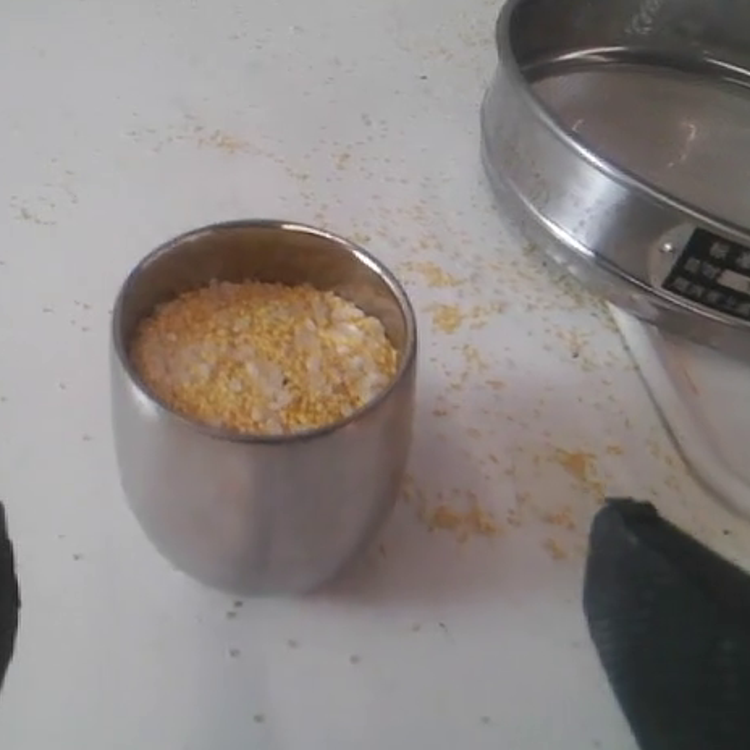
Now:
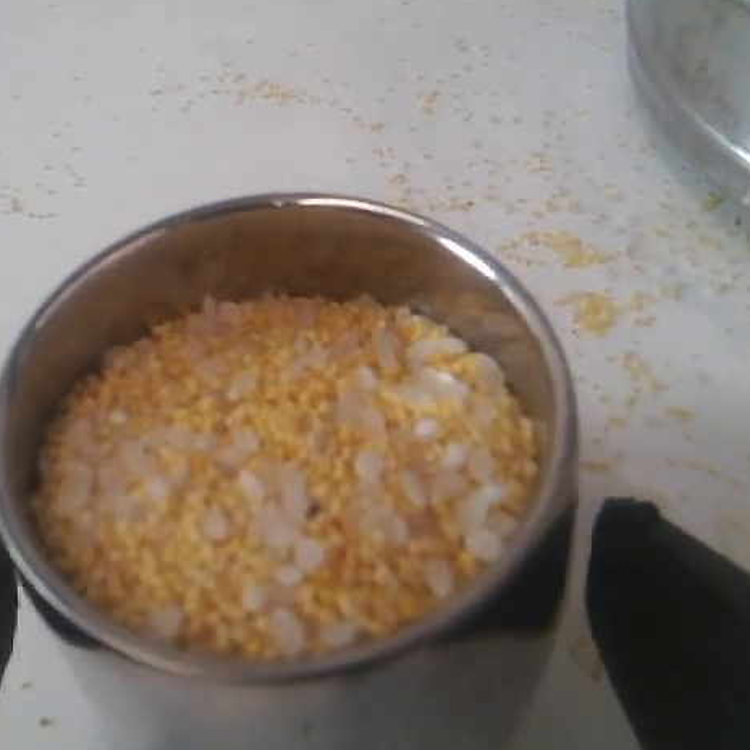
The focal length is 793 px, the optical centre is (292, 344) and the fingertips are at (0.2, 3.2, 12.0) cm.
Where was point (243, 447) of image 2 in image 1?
[246, 353]
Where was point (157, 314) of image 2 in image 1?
[182, 287]
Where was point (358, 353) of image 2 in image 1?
[304, 312]
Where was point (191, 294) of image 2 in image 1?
[203, 277]
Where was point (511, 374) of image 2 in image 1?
[387, 328]
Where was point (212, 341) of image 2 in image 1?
[219, 303]
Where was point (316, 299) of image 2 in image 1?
[277, 284]
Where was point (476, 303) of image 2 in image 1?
[370, 291]
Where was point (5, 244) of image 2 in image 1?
[19, 242]
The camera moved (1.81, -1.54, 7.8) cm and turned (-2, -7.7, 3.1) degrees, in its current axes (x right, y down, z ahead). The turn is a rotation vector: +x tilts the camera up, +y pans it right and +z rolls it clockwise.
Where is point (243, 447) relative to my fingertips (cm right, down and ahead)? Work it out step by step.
Match in image 1: (246, 353)
Lens distortion: small
With the camera's turn undone = (246, 353) rotated by (2, 7.7, -3.1) degrees = (353, 325)
Parallax in y = 325 - 447 = -122 px
Pixels from centre = 325 - 344 = -19 px
Depth = (focal length * move down - pixels from centre * move ahead) / parallax = (793 * (-1.54) - (-19) * 7.8) / (-122) = (-1221.22 - (-148.2)) / (-122) = -1073.02 / (-122) = 8.8 cm
Right of the camera = (x - centre x) * depth / focal length = (243 - 292) * 8.8 / 793 = -0.5 cm
Down from the camera = (y - centre y) * depth / focal length = (447 - 344) * 8.8 / 793 = 1.1 cm
Offset = (right, down, depth) - fingertips = (-0.5, 1.1, 8.8) - (0.2, 3.2, 12.0) = (-0.7, -2.1, -3.2) cm
Would the fingertips close on that exact spot? no
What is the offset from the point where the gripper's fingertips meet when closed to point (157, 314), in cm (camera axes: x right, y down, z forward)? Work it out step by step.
Match in image 1: (182, 287)
Lens distortion: small
With the camera's turn undone = (182, 287) rotated by (2, 7.7, -3.1) degrees = (285, 263)
Parallax in x = 285 - 157 = 128 px
Pixels from centre = 285 - 292 = -7 px
Depth = (focal length * move right - pixels from centre * move ahead) / parallax = (793 * 1.81 - (-7) * 7.8) / 128 = (1435.33 - (-54.6)) / 128 = 1489.93 / 128 = 11.6 cm
Right of the camera = (x - centre x) * depth / focal length = (157 - 292) * 11.6 / 793 = -2.0 cm
Down from the camera = (y - centre y) * depth / focal length = (314 - 344) * 11.6 / 793 = -0.4 cm
Offset = (right, down, depth) - fingertips = (-2.0, -0.4, 11.6) - (0.2, 3.2, 12.0) = (-2.2, -3.6, -0.4) cm
Would the fingertips close on that exact spot? no
